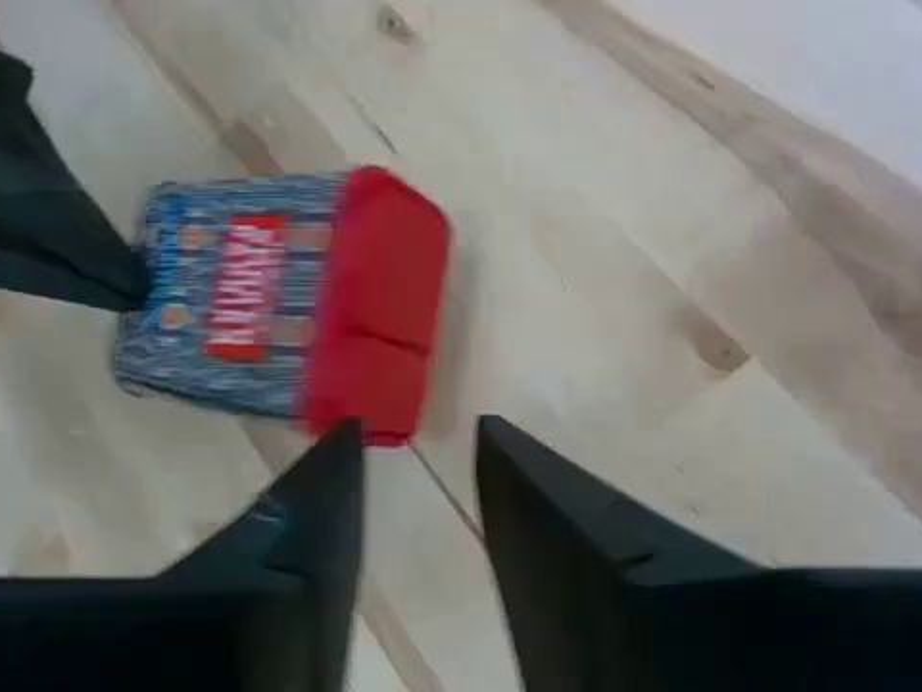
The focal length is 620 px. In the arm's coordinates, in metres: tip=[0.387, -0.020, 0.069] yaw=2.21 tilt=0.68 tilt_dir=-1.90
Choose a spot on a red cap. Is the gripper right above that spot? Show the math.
Red cap: pixel (381, 300)
Going straight down, the gripper lands at: (524, 453)
Gap right in the image ~ -0.027 m
Gap up in the image ~ 0.037 m
Image right, in the arm's axes = (cos(yaw), sin(yaw)) = (cos(2.21), sin(2.21)) = (-0.597, 0.803)
Image up, in the arm's axes = (-sin(yaw), cos(yaw)) = (-0.803, -0.597)
Move = gap right * image right + gap up * image up = -0.027 * (-0.597, 0.803) + 0.037 * (-0.803, -0.597) = (-0.014, -0.044) m
Goal = tip + move = (0.387, -0.020) + (-0.014, -0.044) = (0.373, -0.064) m
Length of the move = sqrt((-0.014)**2 + (-0.044)**2) = 0.046 m
Lined up (within 0.02 m)? 0.046 >= 0.02, so no
